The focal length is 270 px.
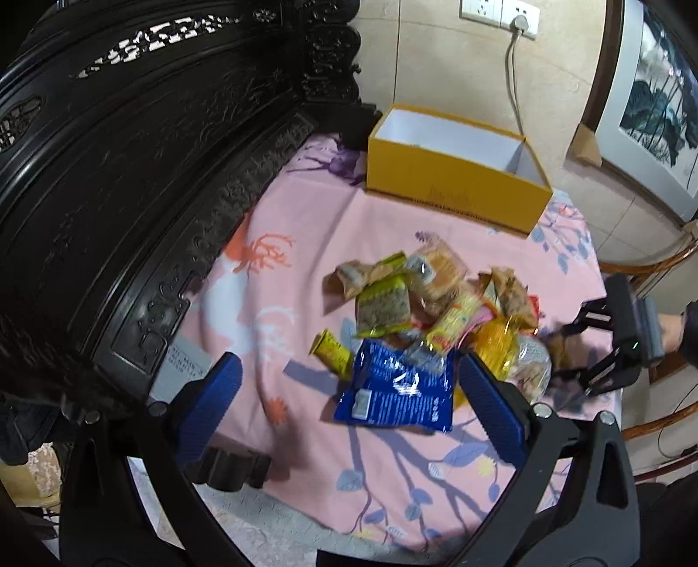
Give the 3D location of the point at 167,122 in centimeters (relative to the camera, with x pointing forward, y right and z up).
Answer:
(22.6, -21.6, 18.5)

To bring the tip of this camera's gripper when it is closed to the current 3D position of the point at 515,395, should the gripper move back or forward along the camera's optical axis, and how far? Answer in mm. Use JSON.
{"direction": "back", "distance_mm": 57}

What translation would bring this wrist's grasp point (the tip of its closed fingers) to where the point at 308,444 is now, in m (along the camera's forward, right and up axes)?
(0.108, -0.041, -0.140)

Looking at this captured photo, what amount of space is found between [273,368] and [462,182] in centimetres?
39.1

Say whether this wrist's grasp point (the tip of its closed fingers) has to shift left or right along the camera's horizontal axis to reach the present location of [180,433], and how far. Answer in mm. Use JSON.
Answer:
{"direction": "left", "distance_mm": 49}

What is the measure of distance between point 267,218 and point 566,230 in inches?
24.59

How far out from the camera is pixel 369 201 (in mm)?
475

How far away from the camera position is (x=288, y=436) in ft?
0.81

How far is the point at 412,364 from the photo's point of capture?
25.1cm

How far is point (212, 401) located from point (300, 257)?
330 millimetres

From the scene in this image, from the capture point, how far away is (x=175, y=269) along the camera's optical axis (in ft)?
0.93

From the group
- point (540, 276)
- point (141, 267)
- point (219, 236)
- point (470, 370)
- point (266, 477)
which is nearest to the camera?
point (470, 370)

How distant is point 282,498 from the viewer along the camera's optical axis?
204 millimetres

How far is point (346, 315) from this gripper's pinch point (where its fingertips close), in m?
0.21

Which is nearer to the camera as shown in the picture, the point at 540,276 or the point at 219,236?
the point at 219,236

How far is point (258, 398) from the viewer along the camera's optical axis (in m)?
0.28

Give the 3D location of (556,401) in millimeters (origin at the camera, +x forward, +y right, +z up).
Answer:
(256, 287, -172)

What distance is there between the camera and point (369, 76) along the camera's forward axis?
0.50m

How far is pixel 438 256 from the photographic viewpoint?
12.08 inches

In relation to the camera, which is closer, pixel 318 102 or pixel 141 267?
pixel 141 267

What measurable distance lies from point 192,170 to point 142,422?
34.3 centimetres

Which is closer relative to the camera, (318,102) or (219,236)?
(219,236)

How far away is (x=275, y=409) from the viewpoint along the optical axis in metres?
0.26

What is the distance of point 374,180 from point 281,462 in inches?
17.60

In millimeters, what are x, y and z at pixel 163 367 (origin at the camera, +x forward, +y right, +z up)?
(286, -250, -122)

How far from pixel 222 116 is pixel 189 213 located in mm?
157

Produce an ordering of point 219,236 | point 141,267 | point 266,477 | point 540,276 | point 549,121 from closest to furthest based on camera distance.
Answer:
point 266,477
point 141,267
point 219,236
point 540,276
point 549,121
